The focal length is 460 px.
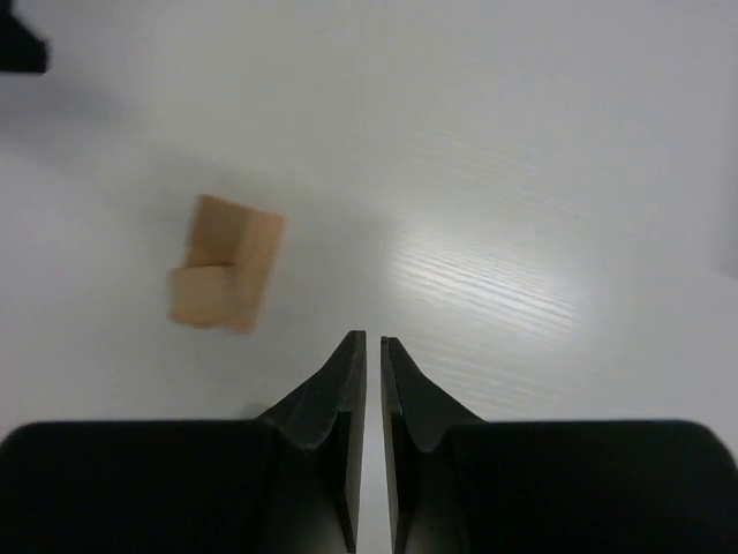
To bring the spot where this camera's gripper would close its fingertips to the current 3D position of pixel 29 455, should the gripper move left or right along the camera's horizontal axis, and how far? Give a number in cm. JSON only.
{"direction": "left", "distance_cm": 2.2}

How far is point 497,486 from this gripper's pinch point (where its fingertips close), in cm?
11.5

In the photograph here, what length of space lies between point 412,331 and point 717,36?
0.881 feet

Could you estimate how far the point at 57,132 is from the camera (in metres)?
0.278

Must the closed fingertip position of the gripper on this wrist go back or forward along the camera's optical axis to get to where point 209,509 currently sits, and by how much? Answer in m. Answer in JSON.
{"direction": "back", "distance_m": 0.115}

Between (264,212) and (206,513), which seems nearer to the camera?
(206,513)

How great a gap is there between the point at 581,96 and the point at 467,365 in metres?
0.185

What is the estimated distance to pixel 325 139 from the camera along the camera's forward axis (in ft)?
0.925

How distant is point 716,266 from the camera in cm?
29.2

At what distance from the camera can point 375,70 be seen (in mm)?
280

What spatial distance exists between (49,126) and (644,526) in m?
0.351

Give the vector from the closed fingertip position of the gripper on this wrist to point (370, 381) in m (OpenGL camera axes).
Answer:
(-0.001, -0.042, -0.142)

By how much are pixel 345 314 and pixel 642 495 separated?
10.29 inches

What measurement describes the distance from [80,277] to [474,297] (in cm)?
25.0

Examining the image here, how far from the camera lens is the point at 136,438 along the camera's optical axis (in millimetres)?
33

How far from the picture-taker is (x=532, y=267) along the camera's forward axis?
29.0cm

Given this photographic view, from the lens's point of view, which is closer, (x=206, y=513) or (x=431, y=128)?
(x=206, y=513)

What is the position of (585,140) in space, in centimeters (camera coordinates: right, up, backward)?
(13.2, 9.0, -28.6)

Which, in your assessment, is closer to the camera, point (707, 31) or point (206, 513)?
point (206, 513)

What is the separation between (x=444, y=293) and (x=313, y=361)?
9.4 cm

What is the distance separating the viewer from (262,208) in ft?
0.931

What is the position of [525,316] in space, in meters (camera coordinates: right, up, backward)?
(0.095, -0.022, -0.291)

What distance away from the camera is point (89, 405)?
11.36 inches

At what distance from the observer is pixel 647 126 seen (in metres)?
0.286

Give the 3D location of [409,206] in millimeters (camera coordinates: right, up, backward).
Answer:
(20, 48, -286)
